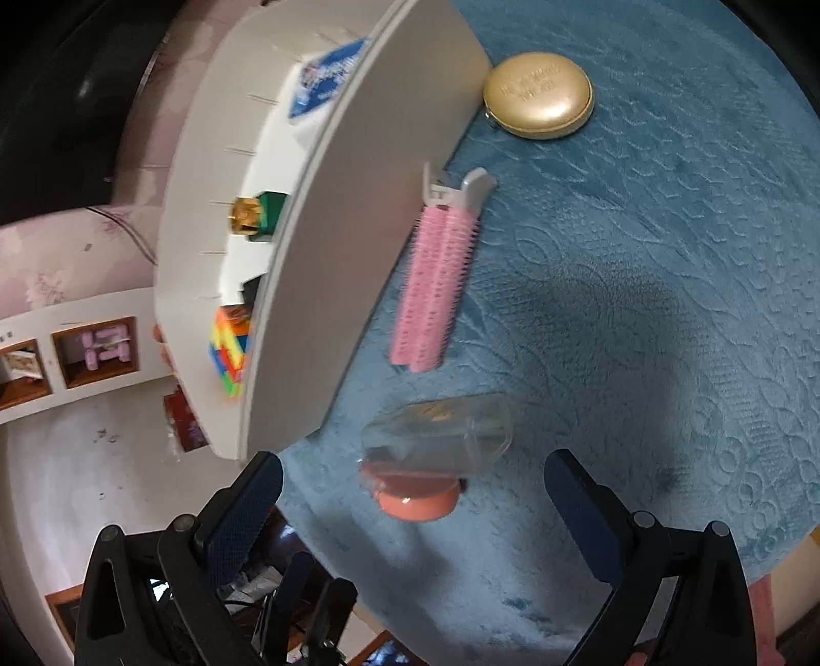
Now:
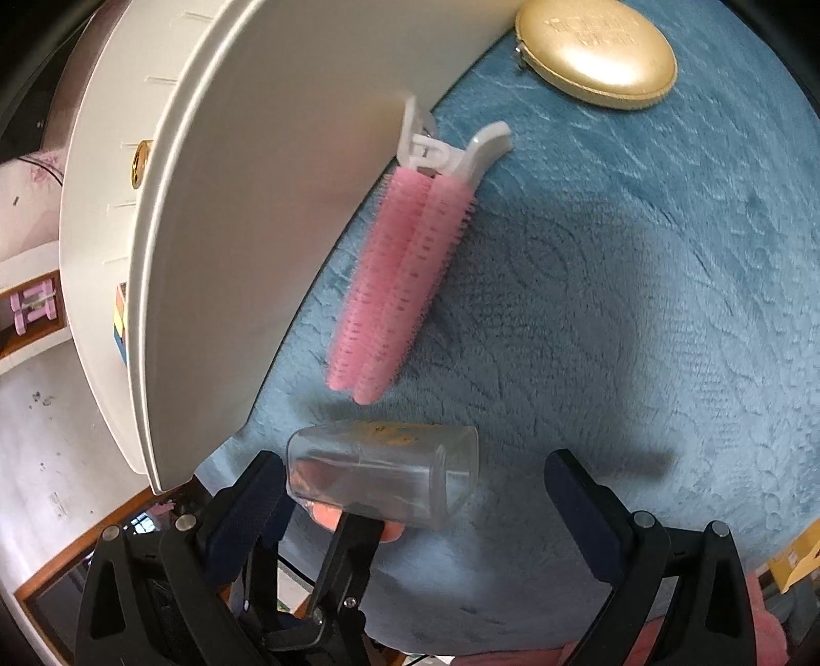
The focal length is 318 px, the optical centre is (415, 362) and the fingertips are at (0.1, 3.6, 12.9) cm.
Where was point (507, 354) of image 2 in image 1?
[516, 326]
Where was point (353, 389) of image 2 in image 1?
[410, 361]
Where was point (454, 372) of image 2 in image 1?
[482, 347]
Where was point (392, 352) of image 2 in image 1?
[435, 328]
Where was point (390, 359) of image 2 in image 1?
[435, 334]
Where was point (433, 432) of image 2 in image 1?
[469, 402]
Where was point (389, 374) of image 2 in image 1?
[435, 348]
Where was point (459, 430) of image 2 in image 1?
[490, 397]
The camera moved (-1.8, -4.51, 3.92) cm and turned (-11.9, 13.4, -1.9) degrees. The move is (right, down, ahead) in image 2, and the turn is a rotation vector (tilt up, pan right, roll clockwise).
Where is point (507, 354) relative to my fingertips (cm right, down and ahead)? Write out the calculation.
In image 1: (516, 326)
Lens distortion: small
Corrected for the turn = (516, 326) rotated by (11.9, -13.4, 1.9) degrees = (443, 262)
Parallax in y = 262 - 354 = -92 px
Pixels from centre = 262 - 362 = -100 px
Depth = (focal length * move down - pixels from centre * move ahead) / parallax = (318 * (-4.51) - (-100) * 3.92) / (-92) = (-1434.18 - (-392)) / (-92) = -1042.18 / (-92) = 11.3 cm
Right of the camera = (x - centre x) * depth / focal length = (507 - 415) * 11.3 / 318 = 3.3 cm
Down from the camera = (y - centre y) * depth / focal length = (354 - 362) * 11.3 / 318 = -0.3 cm
From the fingertips = (right, down, depth) - fingertips = (3.3, -0.3, 11.3) - (0.1, 3.6, 12.9) = (3.2, -3.9, -1.6) cm
Would closing now pinch that exact spot? no
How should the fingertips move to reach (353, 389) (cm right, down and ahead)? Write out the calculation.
In image 1: (410, 361)
Lens distortion: small
Corrected for the turn = (410, 361) rotated by (11.9, -13.4, 1.9) degrees = (334, 291)
Parallax in y = 291 - 389 = -98 px
Pixels from centre = 291 - 362 = -71 px
Depth = (focal length * move down - pixels from centre * move ahead) / parallax = (318 * (-4.51) - (-71) * 3.92) / (-98) = (-1434.18 - (-278.32)) / (-98) = -1155.86 / (-98) = 11.8 cm
Right of the camera = (x - centre x) * depth / focal length = (353 - 415) * 11.8 / 318 = -2.3 cm
Down from the camera = (y - centre y) * depth / focal length = (389 - 362) * 11.8 / 318 = 1.0 cm
From the fingertips = (right, down, depth) - fingertips = (-2.3, 1.0, 11.8) - (0.1, 3.6, 12.9) = (-2.4, -2.6, -1.1) cm
Would closing now pinch that exact spot? no
